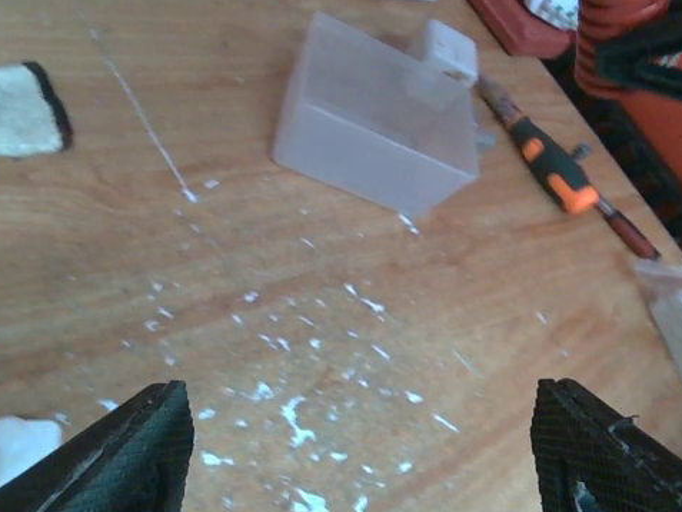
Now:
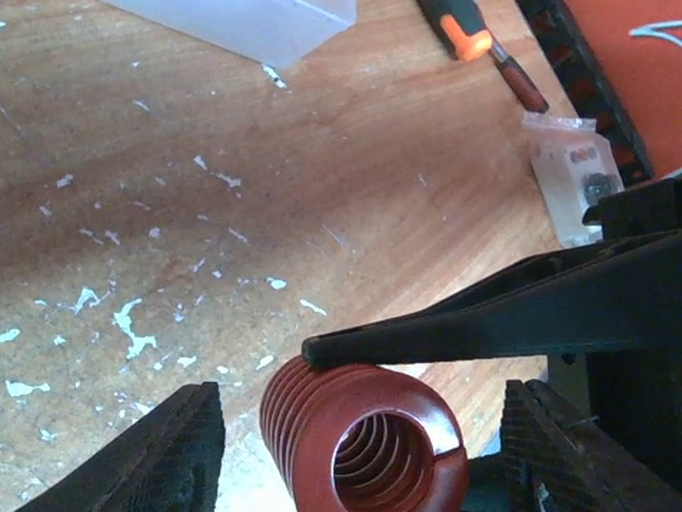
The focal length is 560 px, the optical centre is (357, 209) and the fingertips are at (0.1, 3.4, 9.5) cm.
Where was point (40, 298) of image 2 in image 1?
[230, 386]
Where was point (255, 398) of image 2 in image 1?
[395, 501]
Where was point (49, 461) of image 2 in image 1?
out of view
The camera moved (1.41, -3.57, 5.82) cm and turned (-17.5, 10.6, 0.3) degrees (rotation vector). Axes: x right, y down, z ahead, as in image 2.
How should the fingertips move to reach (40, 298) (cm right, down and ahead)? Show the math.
Match in image 1: (230, 386)
Lens distortion: small
Without the rotation = (230, 386) rotated by (17.5, -10.6, -0.3) degrees = (124, 215)
Disparity in x = 124 - 40 = 84 px
Pixels from centre = 124 - 357 = -233 px
Depth = (focal length × move right - pixels from centre × move ahead) / disparity = (560 × 1.41 - (-233) × 5.82) / 84 = (789.6 - (-1356.06)) / 84 = 2145.66 / 84 = 25.5 cm
Right of the camera = (x - centre x) × depth / focal length = (40 - 357) × 25.5 / 560 = -14.4 cm
Down from the camera = (y - centre y) × depth / focal length = (298 - 209) × 25.5 / 560 = 4.1 cm
Offset = (right, down, depth) - fingertips = (-14.4, 4.1, 25.5) - (0.1, 3.4, 9.5) = (-14.5, 0.7, 16.0) cm
Between the fingers? no
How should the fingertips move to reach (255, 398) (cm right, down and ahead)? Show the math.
Match in image 1: (395, 501)
Lens distortion: small
Without the rotation = (395, 501) rotated by (17.5, -10.6, -0.3) degrees = (293, 309)
Disparity in y = 309 - 398 = -89 px
Pixels from centre = 309 - 209 = 100 px
Depth = (focal length × move down - pixels from centre × move ahead) / disparity = (560 × (-3.57) - 100 × 5.82) / (-89) = (-1999.2 - 582) / (-89) = -2581.2 / (-89) = 29.0 cm
Right of the camera = (x - centre x) × depth / focal length = (255 - 357) × 29.0 / 560 = -5.3 cm
Down from the camera = (y - centre y) × depth / focal length = (398 - 209) × 29.0 / 560 = 9.8 cm
Offset = (right, down, depth) - fingertips = (-5.3, 9.8, 29.0) - (0.1, 3.4, 9.5) = (-5.4, 6.4, 19.5) cm
Between the fingers? no
